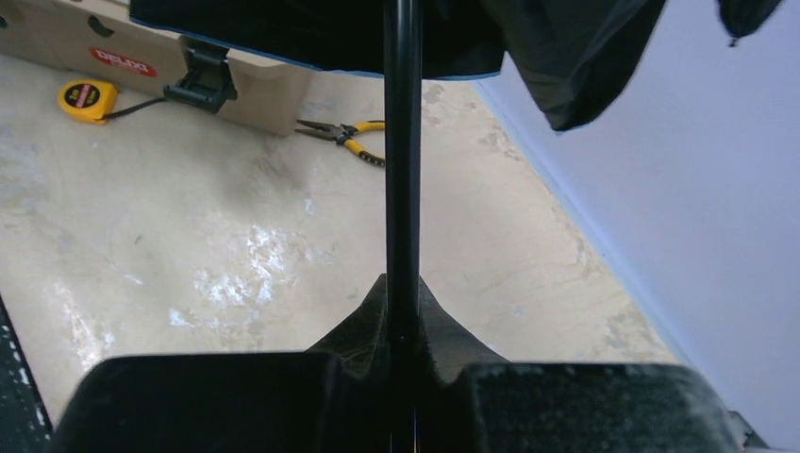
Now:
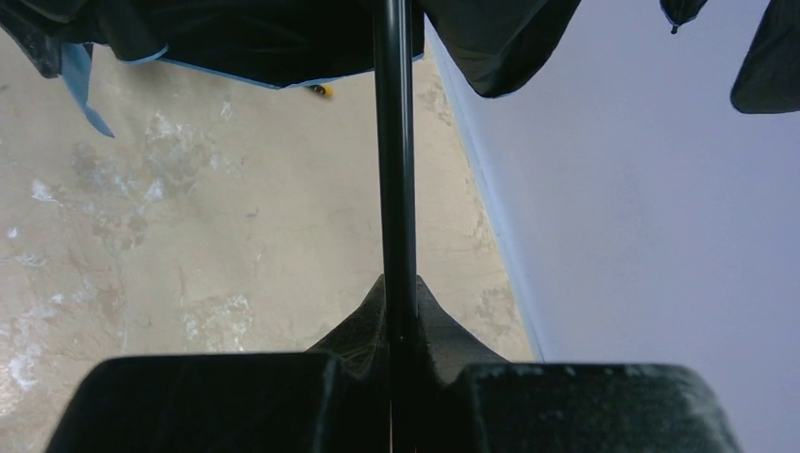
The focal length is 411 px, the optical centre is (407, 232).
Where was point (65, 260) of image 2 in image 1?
hidden
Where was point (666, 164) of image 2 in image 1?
[781, 121]
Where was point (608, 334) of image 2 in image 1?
[782, 335]
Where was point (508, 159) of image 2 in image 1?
[589, 174]
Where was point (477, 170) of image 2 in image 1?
[561, 195]
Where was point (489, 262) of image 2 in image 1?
[604, 287]
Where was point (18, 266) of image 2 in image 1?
hidden
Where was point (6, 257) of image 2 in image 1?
hidden
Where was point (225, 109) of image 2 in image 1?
[309, 206]
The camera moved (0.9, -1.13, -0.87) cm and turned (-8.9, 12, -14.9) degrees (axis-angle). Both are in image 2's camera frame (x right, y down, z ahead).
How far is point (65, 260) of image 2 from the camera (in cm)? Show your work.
Match in image 1: hidden, so can't triangulate
Estimated depth ≈ 42.2 cm
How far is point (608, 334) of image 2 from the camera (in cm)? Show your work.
Match in image 1: (782, 335)
Lens distortion: small
With the camera's turn undone = (782, 335) rotated by (8.9, -12, 14.9) degrees = (615, 327)
Parallax in x = 615 - 608 = 7 px, too small to triangulate
Estimated depth ≈ 62.4 cm
